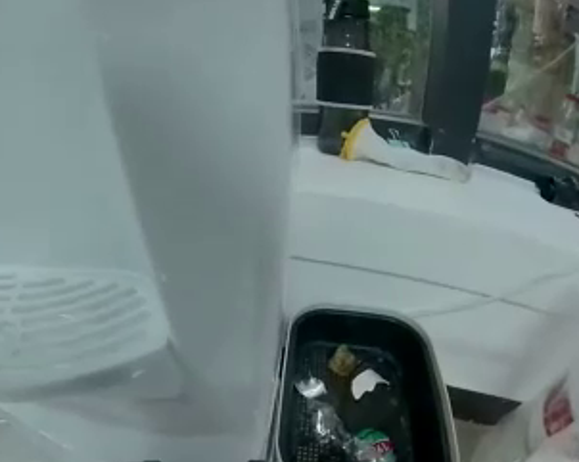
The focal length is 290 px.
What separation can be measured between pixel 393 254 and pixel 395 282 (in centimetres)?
4.5

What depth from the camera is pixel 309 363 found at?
39.8 centimetres

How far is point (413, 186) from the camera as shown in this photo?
1.351 ft

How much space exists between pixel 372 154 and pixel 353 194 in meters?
0.151

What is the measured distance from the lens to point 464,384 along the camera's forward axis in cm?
44.5

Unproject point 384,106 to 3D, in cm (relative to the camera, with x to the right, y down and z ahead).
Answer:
(20.6, -26.7, 64.8)

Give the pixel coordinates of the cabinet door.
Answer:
(185, 158)

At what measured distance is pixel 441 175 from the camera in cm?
46.5

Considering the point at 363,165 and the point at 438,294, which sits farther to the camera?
the point at 363,165

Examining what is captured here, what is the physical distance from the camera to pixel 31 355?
59 mm

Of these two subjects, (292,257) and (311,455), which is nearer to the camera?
(311,455)

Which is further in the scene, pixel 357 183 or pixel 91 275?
pixel 357 183

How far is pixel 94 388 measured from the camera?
0.060 metres

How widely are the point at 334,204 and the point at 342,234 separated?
4.0cm

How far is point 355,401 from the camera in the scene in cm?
35.5

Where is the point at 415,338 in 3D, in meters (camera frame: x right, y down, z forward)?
(0.179, 0.137, 0.387)

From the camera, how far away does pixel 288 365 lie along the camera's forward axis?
0.345 metres

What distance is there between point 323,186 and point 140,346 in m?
0.333

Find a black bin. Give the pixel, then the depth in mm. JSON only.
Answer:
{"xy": [430, 386], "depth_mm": 323}
